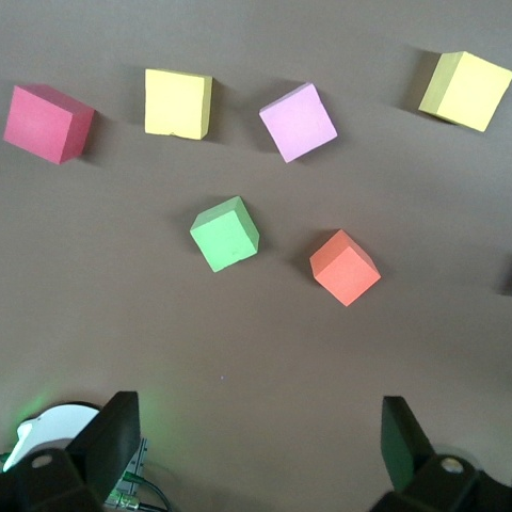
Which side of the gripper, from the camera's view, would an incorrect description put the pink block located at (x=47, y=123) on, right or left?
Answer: Right
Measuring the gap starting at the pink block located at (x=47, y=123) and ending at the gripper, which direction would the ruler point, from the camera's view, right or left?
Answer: Right
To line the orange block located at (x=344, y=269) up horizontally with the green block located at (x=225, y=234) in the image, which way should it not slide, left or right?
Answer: Right
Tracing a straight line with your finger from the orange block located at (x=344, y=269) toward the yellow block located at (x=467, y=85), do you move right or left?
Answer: Right
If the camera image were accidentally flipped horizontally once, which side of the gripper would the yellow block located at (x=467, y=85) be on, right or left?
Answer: Left
